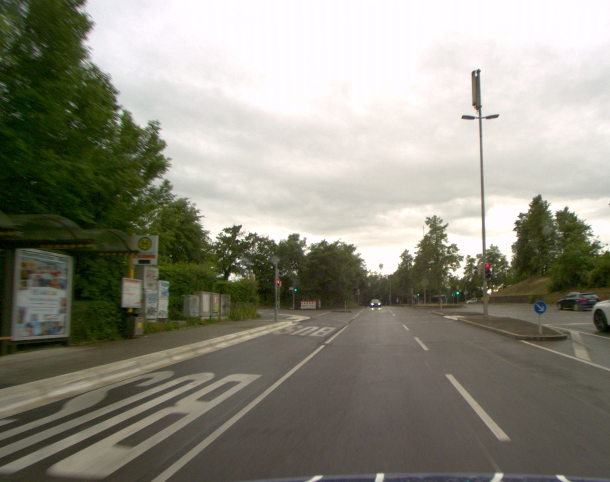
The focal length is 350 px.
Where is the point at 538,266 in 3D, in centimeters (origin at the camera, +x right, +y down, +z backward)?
(4468, 417, -5982)

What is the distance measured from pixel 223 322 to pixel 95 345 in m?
7.87

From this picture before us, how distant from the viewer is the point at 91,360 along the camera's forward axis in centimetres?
875

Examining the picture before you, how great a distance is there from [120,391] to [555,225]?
210ft

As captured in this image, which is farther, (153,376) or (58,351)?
(58,351)

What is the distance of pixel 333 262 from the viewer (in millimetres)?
50627

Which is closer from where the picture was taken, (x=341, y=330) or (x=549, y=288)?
(x=341, y=330)

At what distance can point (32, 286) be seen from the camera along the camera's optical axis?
9207 mm

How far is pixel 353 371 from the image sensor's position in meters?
7.47

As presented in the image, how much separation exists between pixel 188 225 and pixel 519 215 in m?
58.7

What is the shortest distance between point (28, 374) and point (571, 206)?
241 ft

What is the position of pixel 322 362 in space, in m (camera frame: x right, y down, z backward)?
(0.50, 3.13, -8.89)

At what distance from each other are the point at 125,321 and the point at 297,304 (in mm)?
38134

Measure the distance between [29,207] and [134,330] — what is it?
4360 millimetres

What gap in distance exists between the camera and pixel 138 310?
1232 cm

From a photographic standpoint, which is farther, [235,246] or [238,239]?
[238,239]

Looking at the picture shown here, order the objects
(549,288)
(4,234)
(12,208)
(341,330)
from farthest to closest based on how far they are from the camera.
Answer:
(549,288)
(341,330)
(12,208)
(4,234)

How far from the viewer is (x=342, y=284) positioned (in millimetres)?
54423

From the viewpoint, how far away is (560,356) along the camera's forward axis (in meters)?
7.35

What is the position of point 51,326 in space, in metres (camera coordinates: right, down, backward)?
(-5.73, 2.11, -9.50)

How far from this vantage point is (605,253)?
106 ft

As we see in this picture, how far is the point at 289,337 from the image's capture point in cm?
1388

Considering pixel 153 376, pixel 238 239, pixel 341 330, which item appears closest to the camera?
pixel 153 376
